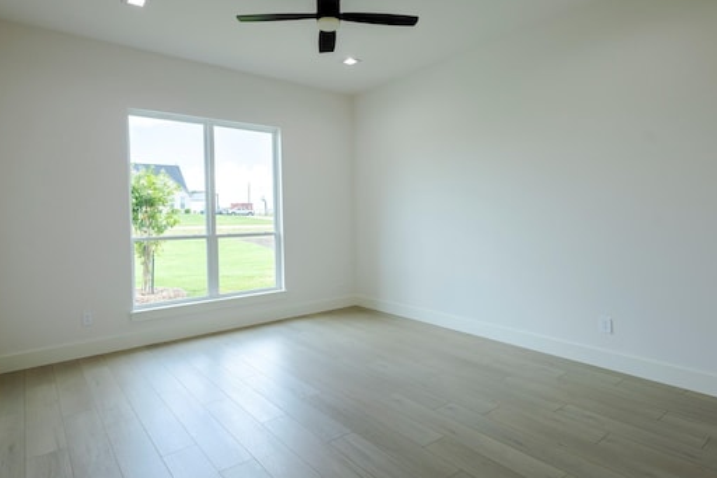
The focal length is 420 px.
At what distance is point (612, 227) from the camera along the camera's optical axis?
11.1 ft

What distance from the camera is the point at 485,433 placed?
2.47 metres

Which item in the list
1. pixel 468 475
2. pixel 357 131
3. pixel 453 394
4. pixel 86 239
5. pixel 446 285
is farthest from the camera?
pixel 357 131

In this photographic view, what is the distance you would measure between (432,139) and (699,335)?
9.52ft

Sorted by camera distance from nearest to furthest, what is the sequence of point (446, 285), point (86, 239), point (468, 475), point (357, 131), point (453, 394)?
point (468, 475)
point (453, 394)
point (86, 239)
point (446, 285)
point (357, 131)

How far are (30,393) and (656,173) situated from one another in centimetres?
483

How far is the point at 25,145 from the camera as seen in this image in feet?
11.2

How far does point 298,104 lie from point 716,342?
179 inches

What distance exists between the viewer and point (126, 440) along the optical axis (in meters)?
2.37

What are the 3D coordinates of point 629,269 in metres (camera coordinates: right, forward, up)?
(2.08, 3.31, -0.23)

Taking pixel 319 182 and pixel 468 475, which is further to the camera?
pixel 319 182

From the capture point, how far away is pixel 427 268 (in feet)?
15.9

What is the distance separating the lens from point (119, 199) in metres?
3.89

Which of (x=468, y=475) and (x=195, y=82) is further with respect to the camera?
(x=195, y=82)

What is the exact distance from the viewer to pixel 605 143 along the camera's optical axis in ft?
11.1

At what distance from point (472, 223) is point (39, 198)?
157 inches

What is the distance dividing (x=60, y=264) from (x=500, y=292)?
4.04 m

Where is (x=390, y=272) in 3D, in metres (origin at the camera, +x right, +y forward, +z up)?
(0.39, 5.33, -0.42)

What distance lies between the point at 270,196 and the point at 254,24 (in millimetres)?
2118

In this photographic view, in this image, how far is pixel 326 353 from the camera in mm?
3846

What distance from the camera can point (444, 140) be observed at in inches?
180

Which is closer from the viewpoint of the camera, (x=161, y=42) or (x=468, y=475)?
(x=468, y=475)

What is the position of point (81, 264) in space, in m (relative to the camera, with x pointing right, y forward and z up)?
(-2.50, 3.70, -0.23)
